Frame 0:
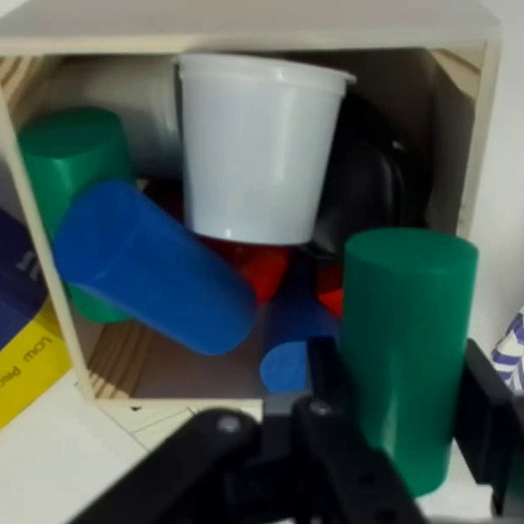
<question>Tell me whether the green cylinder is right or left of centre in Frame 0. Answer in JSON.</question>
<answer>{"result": "right"}</answer>
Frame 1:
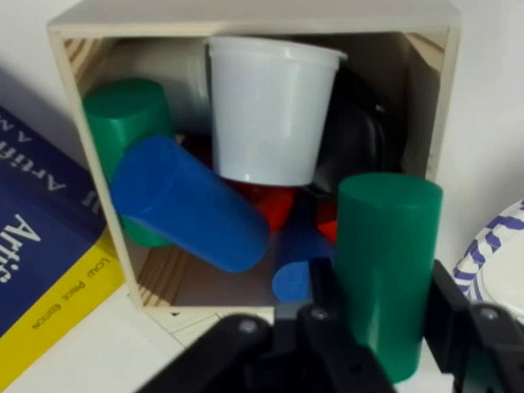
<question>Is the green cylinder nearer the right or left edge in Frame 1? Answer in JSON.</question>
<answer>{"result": "right"}</answer>
